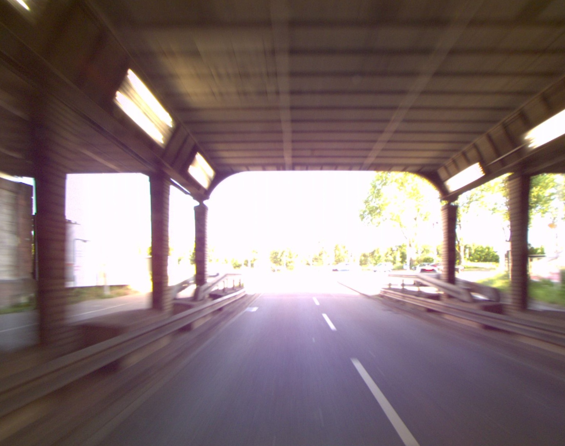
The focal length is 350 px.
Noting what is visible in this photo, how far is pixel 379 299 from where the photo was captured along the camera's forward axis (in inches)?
679

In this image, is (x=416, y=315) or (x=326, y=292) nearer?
(x=416, y=315)

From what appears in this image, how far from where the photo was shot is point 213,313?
10057 millimetres

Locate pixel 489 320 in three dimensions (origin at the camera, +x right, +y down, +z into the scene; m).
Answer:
(4.85, 2.27, 7.74)

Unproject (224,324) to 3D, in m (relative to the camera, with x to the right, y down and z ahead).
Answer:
(-1.63, 2.94, 9.81)

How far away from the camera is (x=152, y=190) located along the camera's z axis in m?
7.53

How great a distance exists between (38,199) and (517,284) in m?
8.36

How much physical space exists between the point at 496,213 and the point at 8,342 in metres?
86.9

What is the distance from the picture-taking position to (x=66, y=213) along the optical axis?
4.37 meters

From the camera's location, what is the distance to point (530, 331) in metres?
6.01

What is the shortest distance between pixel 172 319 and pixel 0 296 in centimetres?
646

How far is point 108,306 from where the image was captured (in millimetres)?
13319

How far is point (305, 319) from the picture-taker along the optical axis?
10881 mm

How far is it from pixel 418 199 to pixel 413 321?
227 feet

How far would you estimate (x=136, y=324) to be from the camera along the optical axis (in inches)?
230

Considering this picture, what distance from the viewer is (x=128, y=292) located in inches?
696

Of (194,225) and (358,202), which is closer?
(194,225)

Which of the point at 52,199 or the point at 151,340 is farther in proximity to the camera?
the point at 151,340

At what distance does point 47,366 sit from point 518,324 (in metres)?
7.69

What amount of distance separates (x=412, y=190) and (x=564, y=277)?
56.0 meters

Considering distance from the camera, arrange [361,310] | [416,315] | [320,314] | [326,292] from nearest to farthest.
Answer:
1. [416,315]
2. [320,314]
3. [361,310]
4. [326,292]

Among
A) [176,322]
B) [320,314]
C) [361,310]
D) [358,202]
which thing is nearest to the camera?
[176,322]

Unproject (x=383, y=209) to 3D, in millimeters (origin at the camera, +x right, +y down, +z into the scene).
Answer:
(19586, -2359, 67736)
